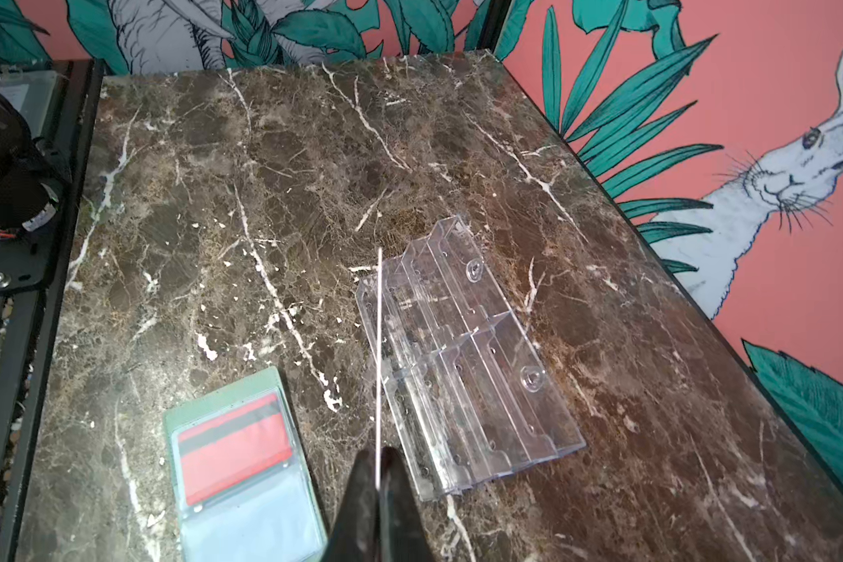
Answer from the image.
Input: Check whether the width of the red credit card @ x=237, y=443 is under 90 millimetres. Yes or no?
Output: Yes
